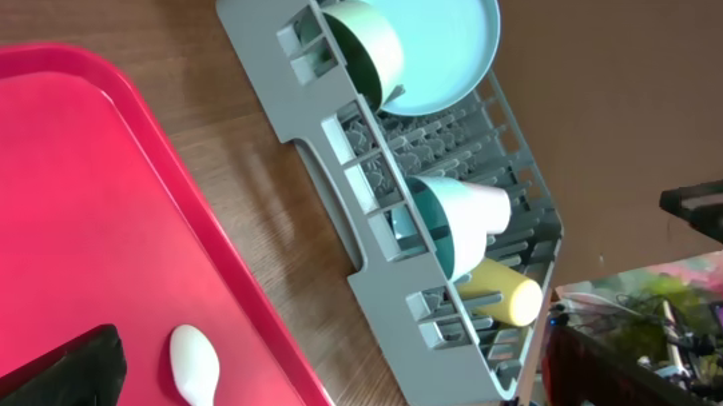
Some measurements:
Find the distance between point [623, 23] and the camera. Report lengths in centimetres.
It's roughly 69.9 cm from the lens.
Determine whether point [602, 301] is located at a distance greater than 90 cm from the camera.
Yes.
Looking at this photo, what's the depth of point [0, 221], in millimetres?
Its depth is about 233 mm.
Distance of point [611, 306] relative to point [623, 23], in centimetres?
I'd say 191.4 cm.
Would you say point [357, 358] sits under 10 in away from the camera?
No.
